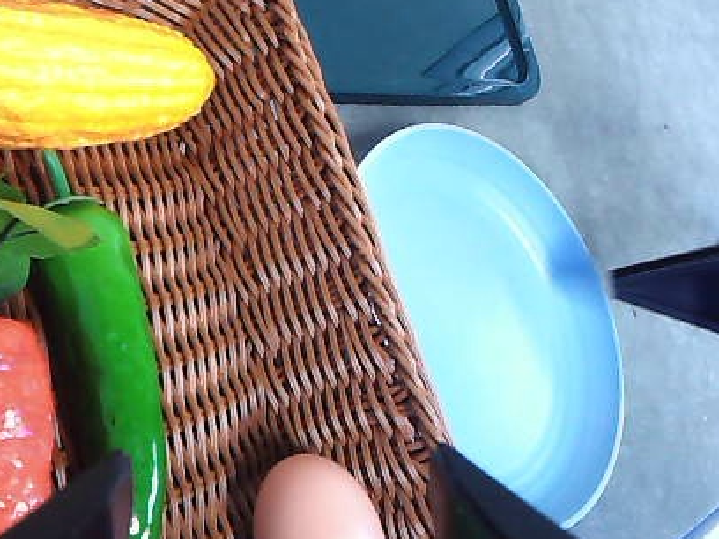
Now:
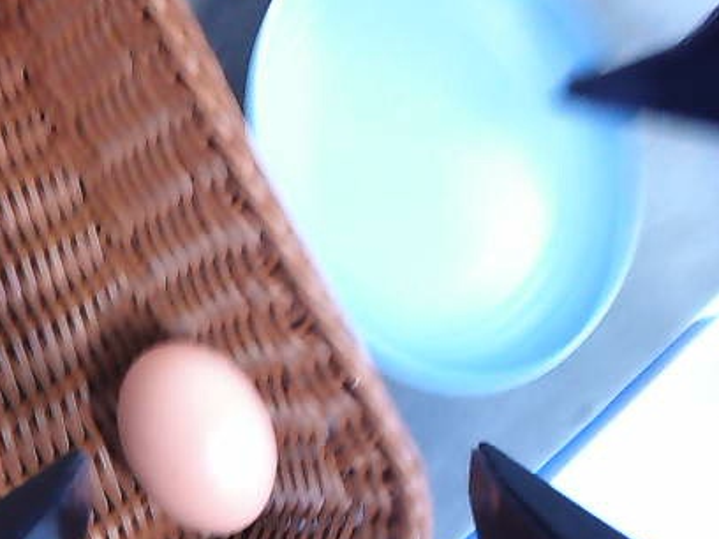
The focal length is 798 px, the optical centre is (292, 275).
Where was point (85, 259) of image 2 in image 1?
[233, 368]
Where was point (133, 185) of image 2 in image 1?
[284, 309]
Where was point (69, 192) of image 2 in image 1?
[227, 307]
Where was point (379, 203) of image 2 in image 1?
[465, 349]
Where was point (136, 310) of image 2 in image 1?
[269, 420]
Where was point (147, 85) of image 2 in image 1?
[312, 227]
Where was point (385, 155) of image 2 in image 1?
[473, 307]
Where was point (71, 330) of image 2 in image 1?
[217, 428]
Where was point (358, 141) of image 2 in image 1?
[452, 291]
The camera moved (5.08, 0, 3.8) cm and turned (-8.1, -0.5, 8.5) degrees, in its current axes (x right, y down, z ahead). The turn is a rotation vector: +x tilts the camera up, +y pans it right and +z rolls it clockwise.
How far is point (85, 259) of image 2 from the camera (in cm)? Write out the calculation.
Match in image 1: (233, 368)
Lens distortion: small
With the camera's turn undone = (233, 368) rotated by (8.1, 0.5, -8.5) degrees = (246, 262)
Disparity in x = 246 - 85 = 161 px
Pixels from centre = 246 - 292 = -46 px
Depth = (focal length * move right - pixels from centre * move ahead) / disparity = (798 * 5.08 - (-46) * 3.8) / 161 = (4053.84 - (-174.8)) / 161 = 4228.64 / 161 = 26.3 cm
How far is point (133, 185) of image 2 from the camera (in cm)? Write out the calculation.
Match in image 1: (284, 309)
Lens distortion: small
With the camera's turn undone = (284, 309) rotated by (8.1, 0.5, -8.5) degrees = (288, 197)
Disparity in x = 288 - 133 = 155 px
Pixels from centre = 288 - 292 = -4 px
Depth = (focal length * move right - pixels from centre * move ahead) / disparity = (798 * 5.08 - (-4) * 3.8) / 155 = (4053.84 - (-15.2)) / 155 = 4069.04 / 155 = 26.3 cm
